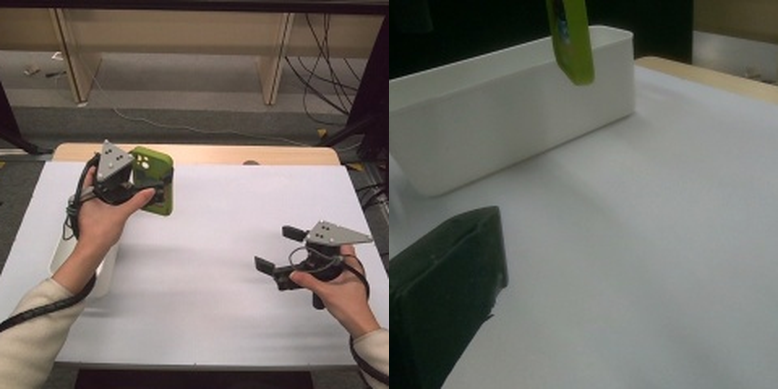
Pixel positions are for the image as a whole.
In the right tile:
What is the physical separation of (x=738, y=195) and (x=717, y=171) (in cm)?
4.1

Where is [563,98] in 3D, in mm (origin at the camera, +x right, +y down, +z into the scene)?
(-20, -101, 378)

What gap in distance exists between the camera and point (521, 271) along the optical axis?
26.8 centimetres

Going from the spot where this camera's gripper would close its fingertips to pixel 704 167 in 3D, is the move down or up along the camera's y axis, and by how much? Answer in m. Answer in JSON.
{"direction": "up", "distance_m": 0.032}

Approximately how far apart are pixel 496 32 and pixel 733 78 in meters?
0.58

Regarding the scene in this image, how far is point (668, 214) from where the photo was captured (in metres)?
0.28

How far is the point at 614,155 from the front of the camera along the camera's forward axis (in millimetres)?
371

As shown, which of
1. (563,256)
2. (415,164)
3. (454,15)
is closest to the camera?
(563,256)

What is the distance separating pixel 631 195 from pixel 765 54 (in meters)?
2.33

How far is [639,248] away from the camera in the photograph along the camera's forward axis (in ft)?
0.85

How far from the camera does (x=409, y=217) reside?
352 mm

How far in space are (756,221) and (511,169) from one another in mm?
249

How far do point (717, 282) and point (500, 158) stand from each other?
0.25m

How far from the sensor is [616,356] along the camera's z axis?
199mm

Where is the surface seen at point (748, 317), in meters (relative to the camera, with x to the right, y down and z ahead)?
(0.098, 0.073, 0.197)

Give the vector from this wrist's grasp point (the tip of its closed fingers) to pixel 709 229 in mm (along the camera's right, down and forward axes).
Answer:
(69, 20, 150)

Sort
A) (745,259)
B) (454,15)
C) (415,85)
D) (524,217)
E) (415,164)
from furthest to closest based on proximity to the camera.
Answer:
(454,15), (415,85), (415,164), (524,217), (745,259)

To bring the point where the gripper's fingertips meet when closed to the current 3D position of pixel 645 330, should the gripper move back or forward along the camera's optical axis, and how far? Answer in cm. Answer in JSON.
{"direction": "forward", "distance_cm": 9.8}

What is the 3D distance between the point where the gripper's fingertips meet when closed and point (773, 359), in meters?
0.13

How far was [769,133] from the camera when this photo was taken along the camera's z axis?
0.35 metres

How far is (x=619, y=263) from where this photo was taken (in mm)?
253

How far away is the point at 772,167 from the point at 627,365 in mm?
220

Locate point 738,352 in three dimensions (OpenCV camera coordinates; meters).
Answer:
(0.085, 0.087, 0.182)

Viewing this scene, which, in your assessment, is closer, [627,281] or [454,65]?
[627,281]

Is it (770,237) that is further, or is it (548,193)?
(548,193)

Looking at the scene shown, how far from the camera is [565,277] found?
25.4cm

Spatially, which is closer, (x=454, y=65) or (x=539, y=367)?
(x=539, y=367)
